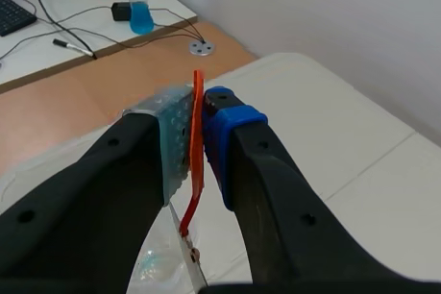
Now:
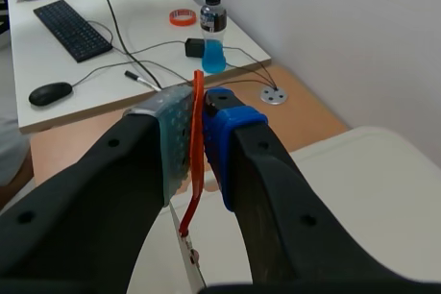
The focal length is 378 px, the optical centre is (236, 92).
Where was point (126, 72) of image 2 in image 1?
[54, 40]
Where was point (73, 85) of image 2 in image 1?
[0, 58]
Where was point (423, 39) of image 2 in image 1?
out of view
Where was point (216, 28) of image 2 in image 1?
out of view
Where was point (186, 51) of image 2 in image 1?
[113, 15]
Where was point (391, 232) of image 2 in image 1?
[299, 129]
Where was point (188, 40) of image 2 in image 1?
[114, 5]
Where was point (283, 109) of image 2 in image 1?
[212, 58]
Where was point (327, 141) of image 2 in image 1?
[244, 68]
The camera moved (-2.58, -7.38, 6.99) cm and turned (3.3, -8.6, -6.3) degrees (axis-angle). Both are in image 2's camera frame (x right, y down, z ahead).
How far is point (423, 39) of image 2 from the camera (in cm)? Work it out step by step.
Same point in image 1: out of view, so can't triangulate
Depth by eye ≈ 66.2 cm
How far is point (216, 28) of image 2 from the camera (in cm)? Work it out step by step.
Same point in image 1: out of view, so can't triangulate
Depth by eye ≈ 98.6 cm
